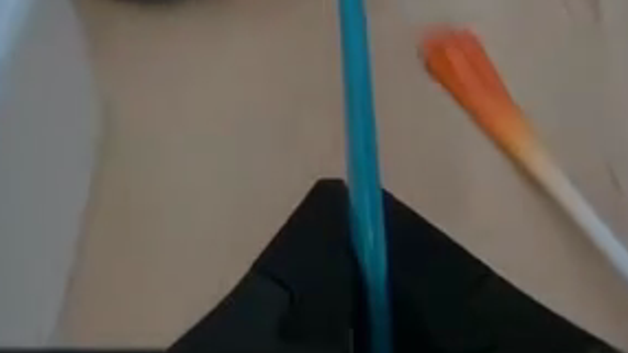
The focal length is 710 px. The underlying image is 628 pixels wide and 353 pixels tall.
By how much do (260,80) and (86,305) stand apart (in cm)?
9.5

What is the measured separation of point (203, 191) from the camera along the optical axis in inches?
8.86

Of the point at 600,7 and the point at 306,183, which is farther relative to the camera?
the point at 600,7

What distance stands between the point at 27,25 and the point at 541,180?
15.4 centimetres

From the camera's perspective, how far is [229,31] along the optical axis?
26.3 cm

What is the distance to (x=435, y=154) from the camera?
0.230 m

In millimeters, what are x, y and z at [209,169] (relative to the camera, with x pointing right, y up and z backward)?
(-34, 2, -230)

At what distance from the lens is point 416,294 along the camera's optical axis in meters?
0.072

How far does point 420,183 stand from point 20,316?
12.0 centimetres

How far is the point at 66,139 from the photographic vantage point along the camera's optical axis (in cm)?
19.4

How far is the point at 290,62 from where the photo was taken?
0.832 feet

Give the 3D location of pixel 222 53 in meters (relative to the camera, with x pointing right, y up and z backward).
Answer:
(-0.034, 0.045, -0.257)

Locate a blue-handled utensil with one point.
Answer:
(352, 71)

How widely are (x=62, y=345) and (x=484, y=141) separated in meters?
0.141

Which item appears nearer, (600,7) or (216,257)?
(216,257)

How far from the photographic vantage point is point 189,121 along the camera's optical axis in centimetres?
24.1

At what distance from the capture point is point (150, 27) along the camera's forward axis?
0.873ft

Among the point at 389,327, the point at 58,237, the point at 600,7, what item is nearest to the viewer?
the point at 389,327
